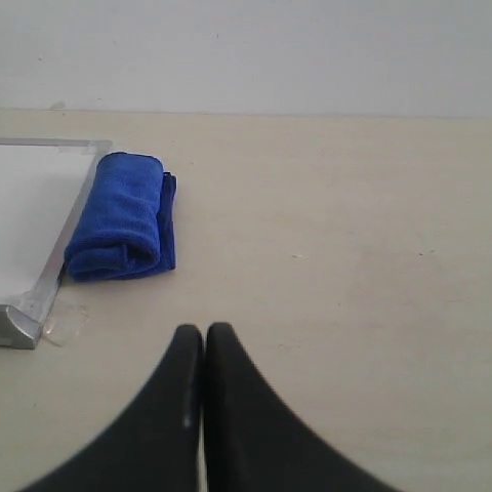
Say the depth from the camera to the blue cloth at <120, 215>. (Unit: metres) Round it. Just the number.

0.41

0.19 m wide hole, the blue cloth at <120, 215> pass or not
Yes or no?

Yes.

